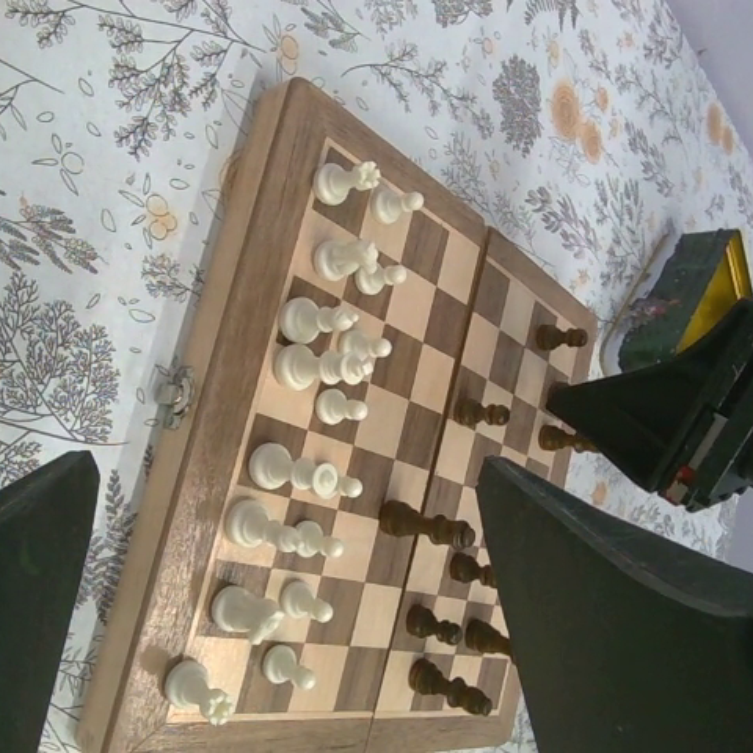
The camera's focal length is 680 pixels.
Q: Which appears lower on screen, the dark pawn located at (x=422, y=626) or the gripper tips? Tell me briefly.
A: In the picture, the dark pawn located at (x=422, y=626) appears lower than the gripper tips.
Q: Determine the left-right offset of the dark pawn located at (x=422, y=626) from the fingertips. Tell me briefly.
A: For the dark pawn located at (x=422, y=626): 6.6 centimetres to the right.
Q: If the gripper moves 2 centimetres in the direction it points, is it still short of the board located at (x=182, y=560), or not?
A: Yep
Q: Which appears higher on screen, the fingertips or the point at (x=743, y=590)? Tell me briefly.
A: In the picture, the fingertips appear higher than the point at (x=743, y=590).
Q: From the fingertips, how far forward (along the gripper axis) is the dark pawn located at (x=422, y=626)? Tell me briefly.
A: About 4.6 centimetres, forward only.
